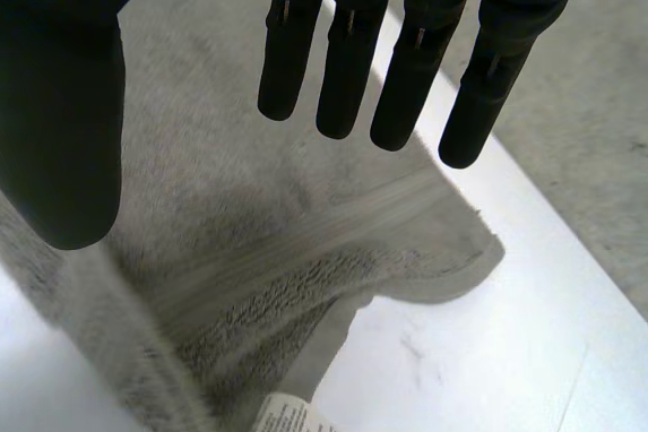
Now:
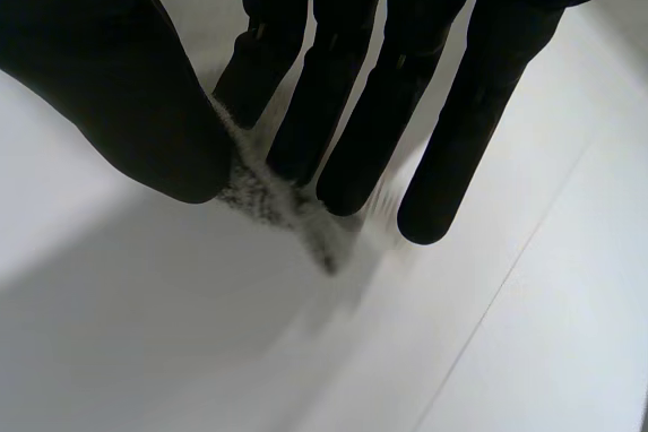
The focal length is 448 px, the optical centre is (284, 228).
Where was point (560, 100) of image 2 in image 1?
[554, 315]
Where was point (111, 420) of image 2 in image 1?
out of view
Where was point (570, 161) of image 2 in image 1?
[568, 398]
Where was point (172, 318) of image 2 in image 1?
out of view
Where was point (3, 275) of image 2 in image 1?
out of view
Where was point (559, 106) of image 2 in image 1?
[553, 324]
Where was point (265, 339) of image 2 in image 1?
out of view
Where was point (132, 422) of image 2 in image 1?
out of view
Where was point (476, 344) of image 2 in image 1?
out of view
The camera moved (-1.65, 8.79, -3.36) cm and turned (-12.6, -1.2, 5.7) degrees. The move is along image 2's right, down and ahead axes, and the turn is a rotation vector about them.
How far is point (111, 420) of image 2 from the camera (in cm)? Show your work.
In image 1: out of view, so can't triangulate
Estimated depth ≈ 15.9 cm
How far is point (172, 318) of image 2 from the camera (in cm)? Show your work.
In image 1: out of view, so can't triangulate
Estimated depth ≈ 17.4 cm
